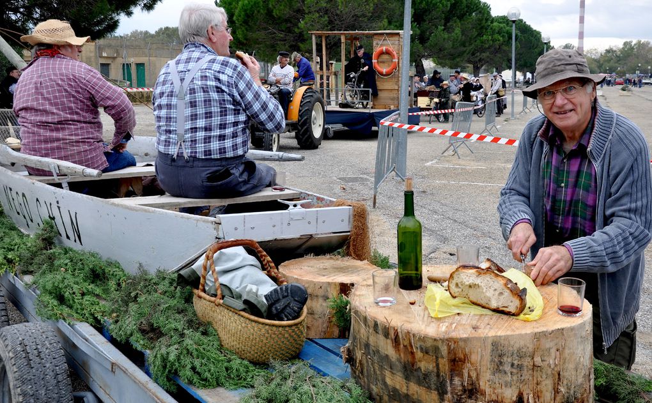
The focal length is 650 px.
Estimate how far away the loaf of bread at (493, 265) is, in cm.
242.4
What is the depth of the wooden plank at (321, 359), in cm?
270.3
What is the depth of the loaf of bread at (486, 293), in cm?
212.9
